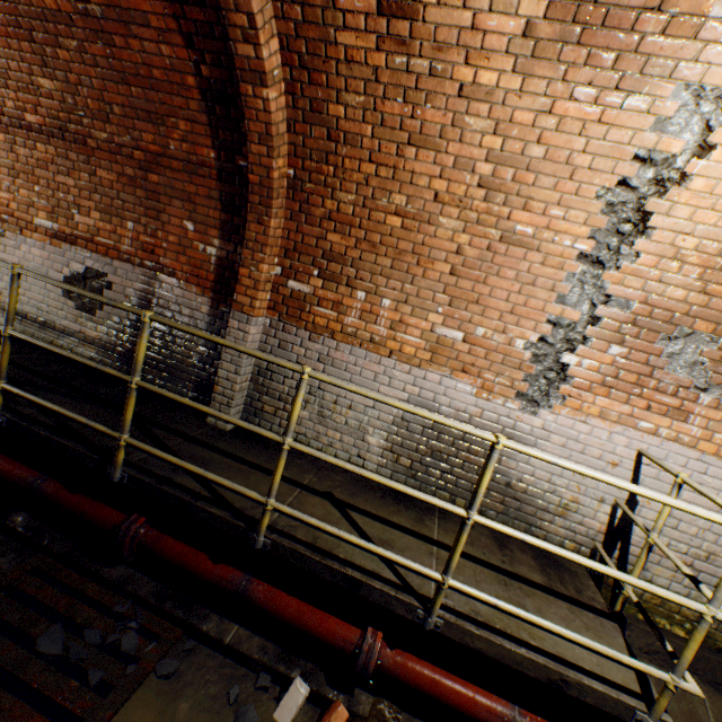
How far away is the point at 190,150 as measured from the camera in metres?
3.60

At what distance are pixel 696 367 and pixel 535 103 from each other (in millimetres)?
2451

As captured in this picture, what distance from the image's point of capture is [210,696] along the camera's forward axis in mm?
2381

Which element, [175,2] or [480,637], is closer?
[480,637]

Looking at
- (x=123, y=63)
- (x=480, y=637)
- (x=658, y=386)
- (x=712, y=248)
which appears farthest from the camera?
(x=123, y=63)

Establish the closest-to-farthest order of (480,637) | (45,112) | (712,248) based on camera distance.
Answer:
1. (480,637)
2. (712,248)
3. (45,112)

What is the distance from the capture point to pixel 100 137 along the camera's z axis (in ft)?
12.6

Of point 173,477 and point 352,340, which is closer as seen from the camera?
point 173,477

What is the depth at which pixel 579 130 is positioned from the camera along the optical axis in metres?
2.45

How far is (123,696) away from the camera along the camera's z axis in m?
2.21

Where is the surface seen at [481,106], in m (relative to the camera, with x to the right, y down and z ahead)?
(0.85, -1.79, 2.55)

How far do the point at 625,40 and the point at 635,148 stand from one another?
2.11 ft

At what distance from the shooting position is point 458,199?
3.01 metres

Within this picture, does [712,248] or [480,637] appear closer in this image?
[480,637]

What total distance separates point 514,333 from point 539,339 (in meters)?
0.22

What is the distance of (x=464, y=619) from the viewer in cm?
234

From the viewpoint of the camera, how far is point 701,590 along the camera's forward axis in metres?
2.15

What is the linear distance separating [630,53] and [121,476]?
4.36 meters

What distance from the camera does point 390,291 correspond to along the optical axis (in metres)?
3.50

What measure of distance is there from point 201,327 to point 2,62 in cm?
335

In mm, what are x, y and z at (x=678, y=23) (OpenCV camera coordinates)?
(1670, -1777, 1898)

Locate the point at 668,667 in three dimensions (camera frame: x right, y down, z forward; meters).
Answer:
(2.71, 2.70, 3.18)

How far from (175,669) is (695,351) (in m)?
4.55
